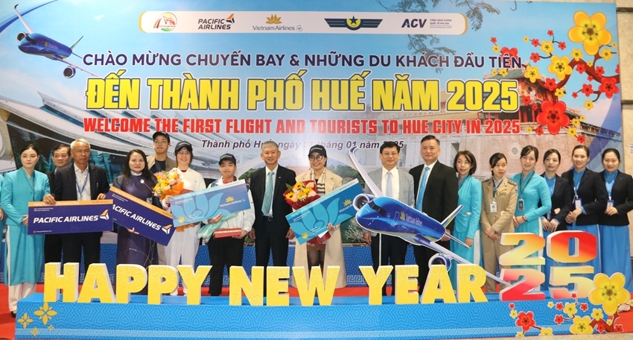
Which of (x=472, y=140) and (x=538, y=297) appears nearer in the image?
(x=538, y=297)

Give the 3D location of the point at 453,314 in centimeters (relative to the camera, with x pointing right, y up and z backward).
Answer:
(105, -111, -324)

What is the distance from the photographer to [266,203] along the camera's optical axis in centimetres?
386

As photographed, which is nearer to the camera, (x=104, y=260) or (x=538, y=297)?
(x=538, y=297)

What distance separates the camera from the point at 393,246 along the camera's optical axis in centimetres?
376

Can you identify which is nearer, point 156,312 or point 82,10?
point 156,312

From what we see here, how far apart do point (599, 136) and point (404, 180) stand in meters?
2.22

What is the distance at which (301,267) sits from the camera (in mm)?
3152

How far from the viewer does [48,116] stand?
14.1 feet

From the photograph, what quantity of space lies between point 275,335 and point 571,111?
3660mm

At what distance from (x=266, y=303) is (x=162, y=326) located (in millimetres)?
796

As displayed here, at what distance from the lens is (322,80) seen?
4.29 m

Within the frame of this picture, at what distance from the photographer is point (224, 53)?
428cm

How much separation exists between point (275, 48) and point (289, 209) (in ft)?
5.49

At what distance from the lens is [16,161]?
4.29m

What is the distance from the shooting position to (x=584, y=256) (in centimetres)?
339

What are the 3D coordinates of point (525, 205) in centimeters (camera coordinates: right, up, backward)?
(190, -32, -383)

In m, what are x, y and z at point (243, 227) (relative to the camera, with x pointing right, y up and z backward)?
(-0.65, -0.51, -3.73)

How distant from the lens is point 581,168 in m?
3.98

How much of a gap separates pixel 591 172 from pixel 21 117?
18.5 feet

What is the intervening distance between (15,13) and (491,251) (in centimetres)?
525
